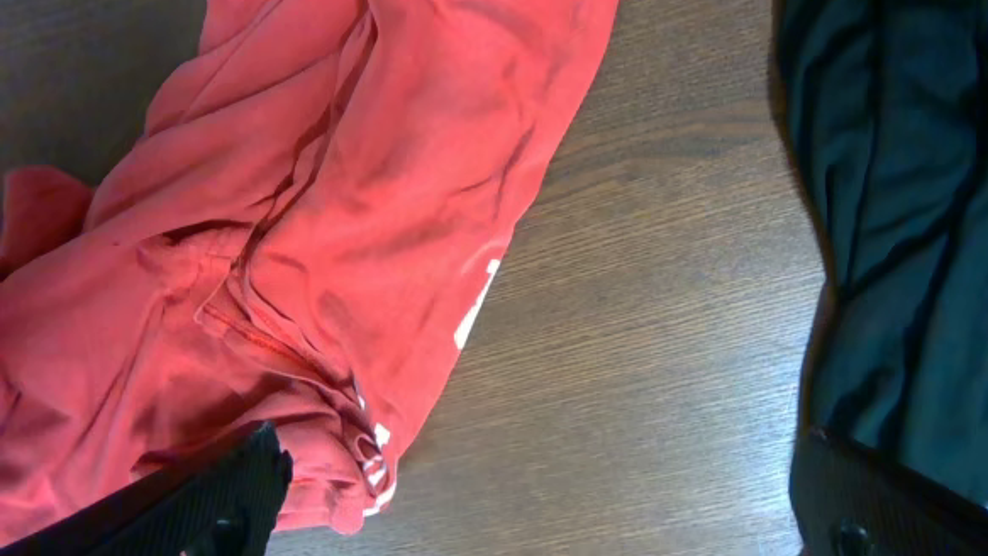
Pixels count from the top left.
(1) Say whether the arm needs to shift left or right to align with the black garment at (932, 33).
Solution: Right.
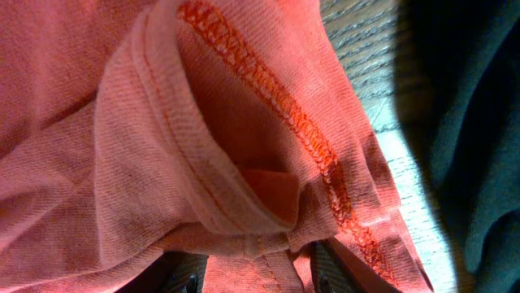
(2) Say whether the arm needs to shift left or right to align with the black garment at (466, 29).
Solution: Right.
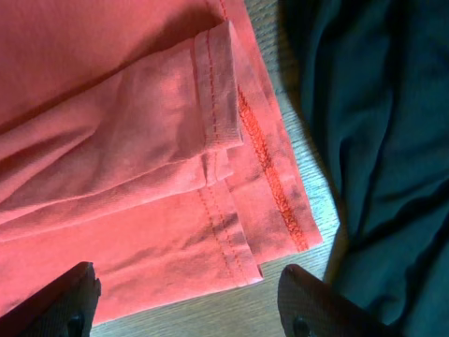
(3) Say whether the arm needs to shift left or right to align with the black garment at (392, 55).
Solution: Right.
